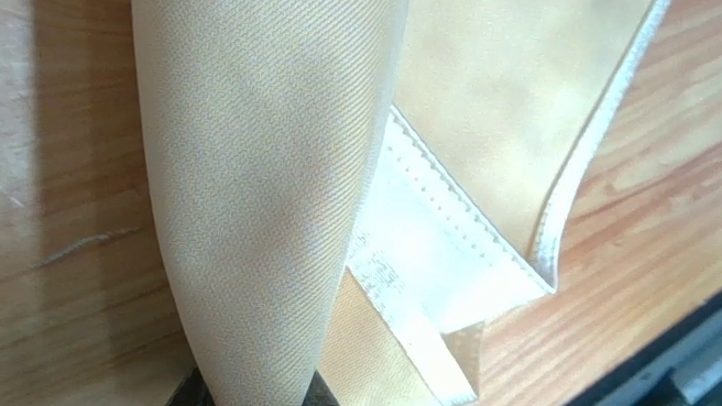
[request] How much further from the camera does the spot at (620, 203) appear to be than the spot at (564, 197) (millimeters)? Leave out the unit.
[reply] 34
[request] How far is the spot at (85, 395) from me, looking through this camera (millimeters)? Leave out the unit.
[reply] 128
[request] Quick one: the spot at (709, 266) or the spot at (239, 207), which is farther out from the camera?
[reply] spot at (709, 266)
[request] How far is the spot at (564, 197) away from the spot at (240, 255) (millimeters)? Leave out the unit.
[reply] 127
[request] Camera-to-spot at (240, 255) range (millimeters)? Leave out the unit.
[reply] 111
[request] Tell me how far into the scene the spot at (175, 102) sits, measured from the camera. Give it in millimeters. Leave out the unit.
[reply] 109
